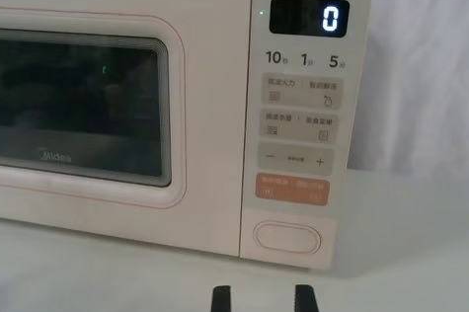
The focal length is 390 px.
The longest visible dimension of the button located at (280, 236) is 5.7cm.
